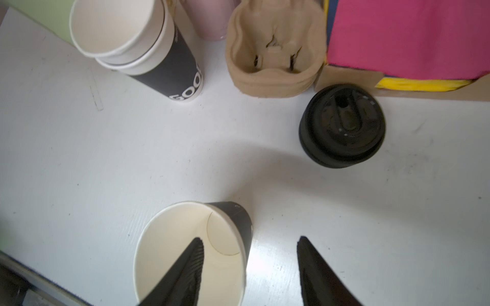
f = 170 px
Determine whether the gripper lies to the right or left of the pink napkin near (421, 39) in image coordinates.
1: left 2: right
1
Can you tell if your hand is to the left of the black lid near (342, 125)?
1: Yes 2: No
1
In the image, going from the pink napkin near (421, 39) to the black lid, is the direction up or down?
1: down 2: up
1
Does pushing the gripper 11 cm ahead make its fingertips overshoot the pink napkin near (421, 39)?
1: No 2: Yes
1
